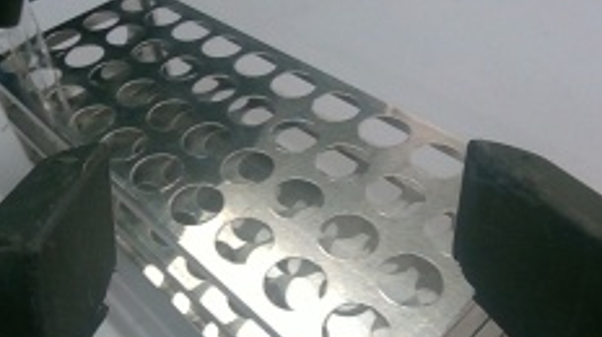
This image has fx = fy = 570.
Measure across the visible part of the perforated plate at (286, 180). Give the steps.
Physical size ~ 10.1 cm
Edges: (161, 263), (322, 72)
Size in pixels = sqrt((322 - 161)**2 + (263 - 72)**2) = 250 px
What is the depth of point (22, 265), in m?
0.068
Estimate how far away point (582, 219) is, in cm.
7.5
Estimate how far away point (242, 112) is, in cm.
22.3
